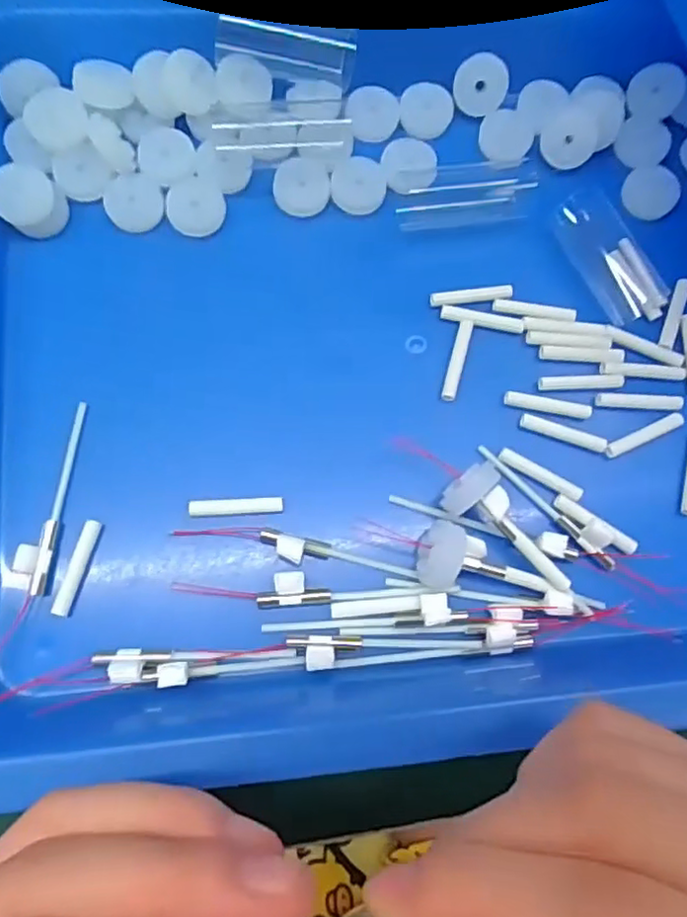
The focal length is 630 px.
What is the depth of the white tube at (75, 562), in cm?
19.9
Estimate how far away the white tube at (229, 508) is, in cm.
20.9
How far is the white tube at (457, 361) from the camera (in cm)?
22.5
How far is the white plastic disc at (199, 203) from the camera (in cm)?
23.3
